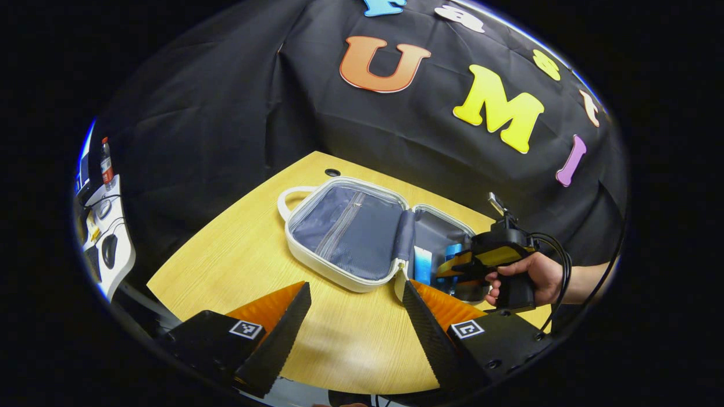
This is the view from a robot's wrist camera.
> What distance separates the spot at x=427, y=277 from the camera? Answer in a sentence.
The depth is 31.0 cm.
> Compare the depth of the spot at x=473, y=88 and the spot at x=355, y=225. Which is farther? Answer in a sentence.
My answer is the spot at x=473, y=88.
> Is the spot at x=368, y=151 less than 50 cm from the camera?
no
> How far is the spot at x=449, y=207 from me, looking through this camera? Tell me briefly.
Roughly 64.2 cm from the viewpoint.
